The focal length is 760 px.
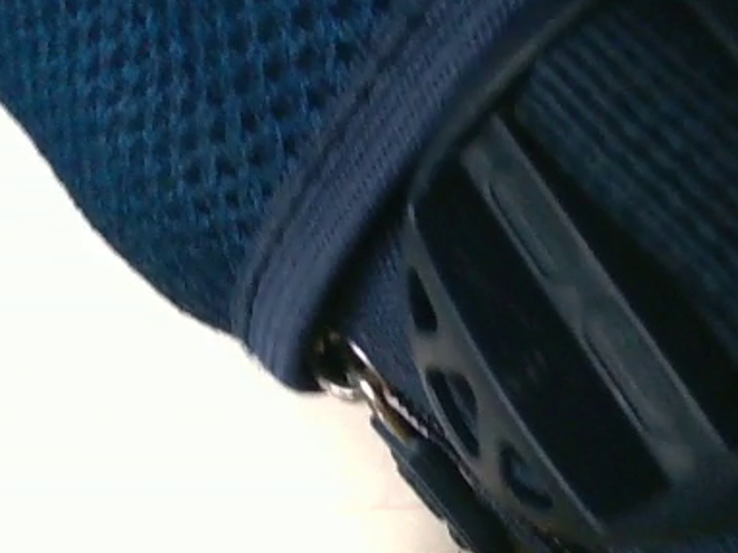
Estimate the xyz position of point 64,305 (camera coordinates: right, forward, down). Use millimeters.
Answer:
(-51, 133, 5)

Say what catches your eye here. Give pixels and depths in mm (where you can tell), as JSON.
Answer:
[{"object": "small metal ring", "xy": [347, 370]}, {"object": "dark buckle", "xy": [685, 309], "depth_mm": 48}]

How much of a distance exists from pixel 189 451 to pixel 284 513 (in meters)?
0.02

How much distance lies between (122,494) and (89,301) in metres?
0.03

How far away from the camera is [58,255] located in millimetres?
136

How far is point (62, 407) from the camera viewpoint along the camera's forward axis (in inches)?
5.08

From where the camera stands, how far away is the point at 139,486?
0.12 m

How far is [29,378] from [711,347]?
11.7 centimetres

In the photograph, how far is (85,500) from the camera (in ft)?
0.41

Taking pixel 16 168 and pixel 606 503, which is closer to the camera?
pixel 606 503

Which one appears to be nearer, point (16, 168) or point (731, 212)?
point (731, 212)

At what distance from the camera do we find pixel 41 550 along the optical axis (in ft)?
0.41

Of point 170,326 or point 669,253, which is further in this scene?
point 170,326

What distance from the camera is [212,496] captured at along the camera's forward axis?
0.12 meters

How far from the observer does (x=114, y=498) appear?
0.403ft

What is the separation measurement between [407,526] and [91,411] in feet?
0.18

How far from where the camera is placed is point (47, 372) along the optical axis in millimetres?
131

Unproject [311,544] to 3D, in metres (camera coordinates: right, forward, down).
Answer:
(-0.008, 0.111, 0.040)
